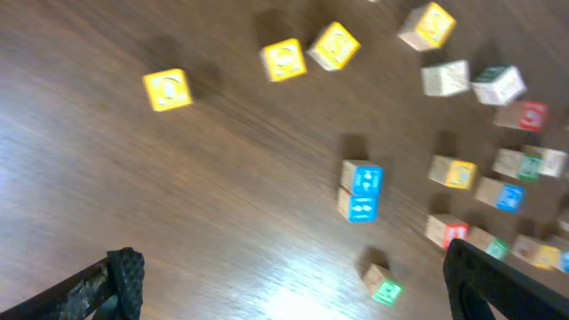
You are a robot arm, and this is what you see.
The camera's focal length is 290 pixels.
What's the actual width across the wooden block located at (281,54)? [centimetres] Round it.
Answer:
about 3 cm
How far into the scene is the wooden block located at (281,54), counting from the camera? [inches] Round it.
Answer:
about 10 in
